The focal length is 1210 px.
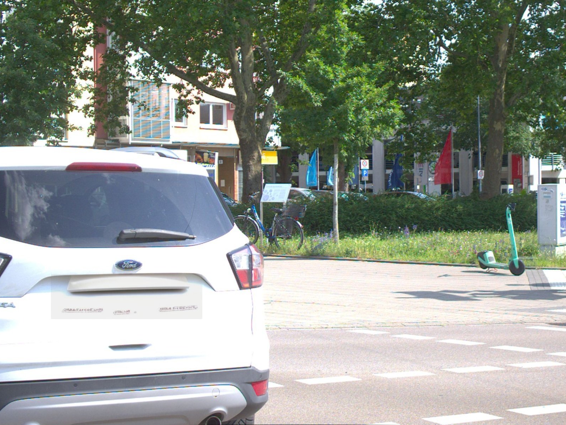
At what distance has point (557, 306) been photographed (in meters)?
15.7

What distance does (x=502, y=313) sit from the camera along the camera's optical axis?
1500cm

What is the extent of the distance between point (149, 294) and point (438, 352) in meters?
6.54

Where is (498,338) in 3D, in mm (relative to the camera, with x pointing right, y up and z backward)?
(2221, -1285, -12462)

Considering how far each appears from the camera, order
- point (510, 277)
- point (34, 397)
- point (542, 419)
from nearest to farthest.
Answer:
point (34, 397) → point (542, 419) → point (510, 277)

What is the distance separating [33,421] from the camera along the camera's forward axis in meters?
4.86

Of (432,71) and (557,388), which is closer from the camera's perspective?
(557,388)

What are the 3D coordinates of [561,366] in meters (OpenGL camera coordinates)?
(2.37, -1.30, -10.32)

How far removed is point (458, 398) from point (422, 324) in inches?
209

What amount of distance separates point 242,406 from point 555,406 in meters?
3.80

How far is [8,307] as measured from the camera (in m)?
4.89

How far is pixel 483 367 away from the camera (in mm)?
10195

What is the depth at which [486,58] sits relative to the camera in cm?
4127

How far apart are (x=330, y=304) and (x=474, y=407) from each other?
7.74m

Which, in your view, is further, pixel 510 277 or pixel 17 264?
pixel 510 277

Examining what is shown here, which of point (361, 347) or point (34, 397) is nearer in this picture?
point (34, 397)

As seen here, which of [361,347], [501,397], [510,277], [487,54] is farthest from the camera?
[487,54]

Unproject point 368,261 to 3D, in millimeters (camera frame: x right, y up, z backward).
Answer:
(1553, -885, -22142)

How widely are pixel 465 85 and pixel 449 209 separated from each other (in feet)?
24.0

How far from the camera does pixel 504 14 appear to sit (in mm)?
39828

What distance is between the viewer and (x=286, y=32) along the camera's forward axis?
140 feet

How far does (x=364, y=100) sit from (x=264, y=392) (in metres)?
20.8

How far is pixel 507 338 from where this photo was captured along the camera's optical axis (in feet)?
40.9
